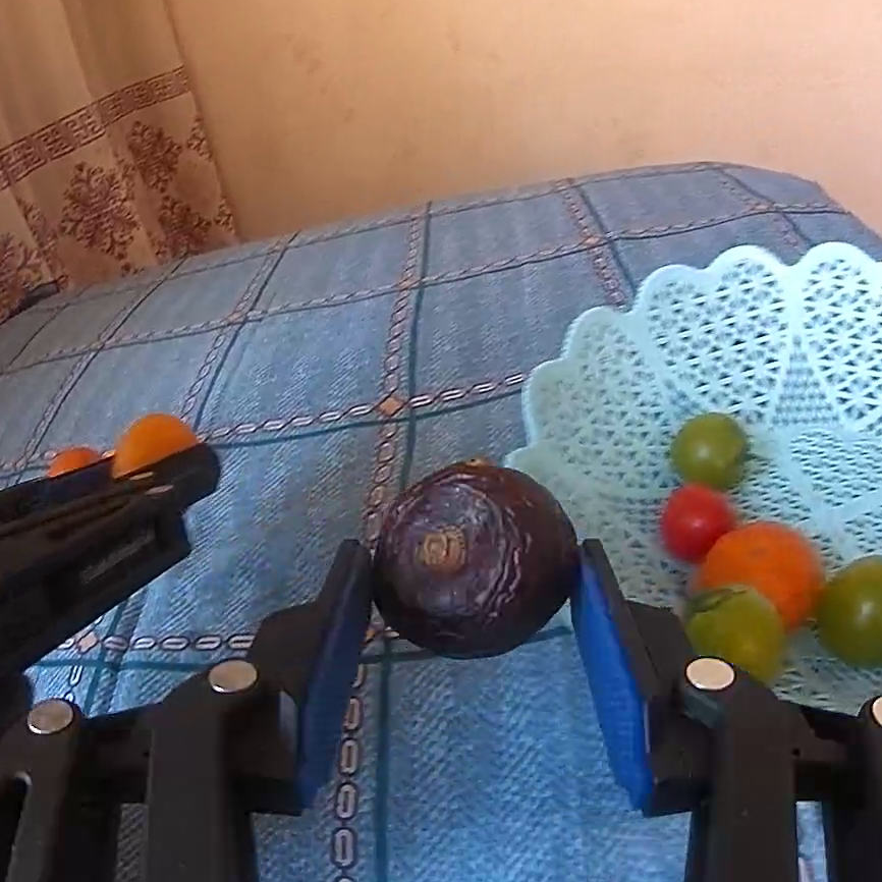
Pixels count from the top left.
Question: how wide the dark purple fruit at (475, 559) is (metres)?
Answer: Around 0.037 metres, I'd say.

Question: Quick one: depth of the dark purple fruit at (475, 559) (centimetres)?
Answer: Its depth is about 10.8 centimetres.

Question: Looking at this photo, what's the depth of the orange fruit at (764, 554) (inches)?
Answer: 6.3 inches or so.

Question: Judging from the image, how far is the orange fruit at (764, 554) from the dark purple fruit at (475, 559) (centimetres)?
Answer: About 9.9 centimetres.

